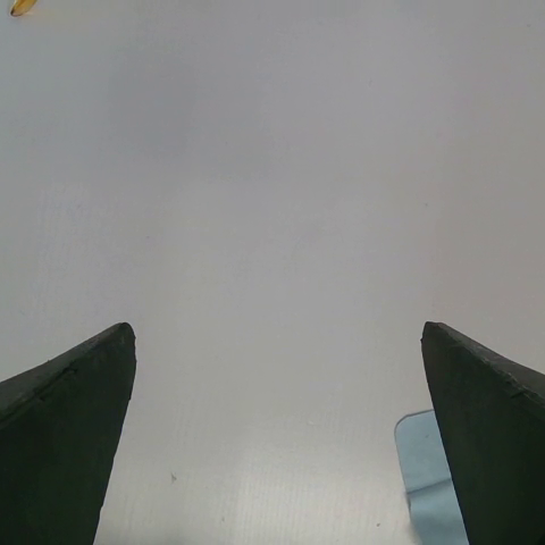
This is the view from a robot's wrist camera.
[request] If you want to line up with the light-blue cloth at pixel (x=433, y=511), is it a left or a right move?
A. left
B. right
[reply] B
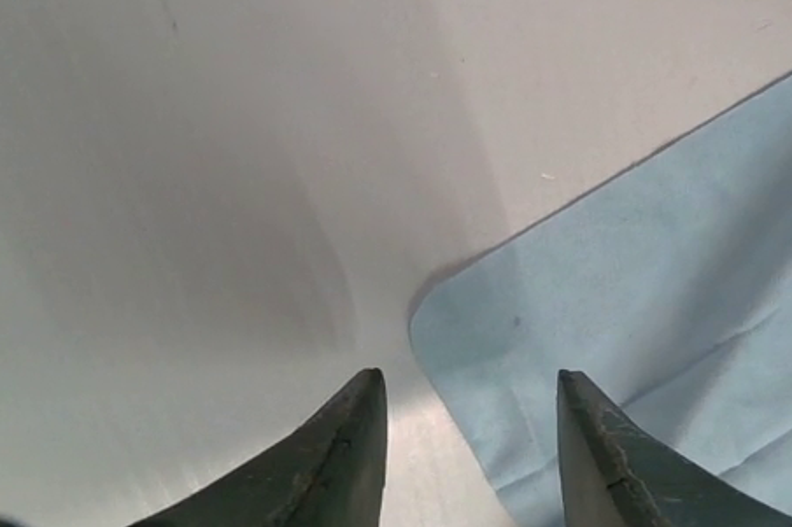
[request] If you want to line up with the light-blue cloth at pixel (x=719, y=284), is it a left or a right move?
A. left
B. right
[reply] B
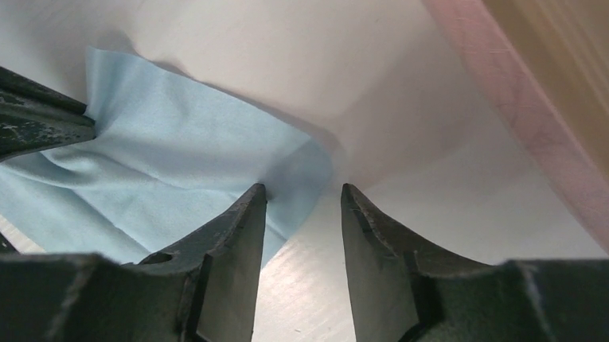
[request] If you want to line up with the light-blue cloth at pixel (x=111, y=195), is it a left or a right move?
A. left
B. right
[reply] A
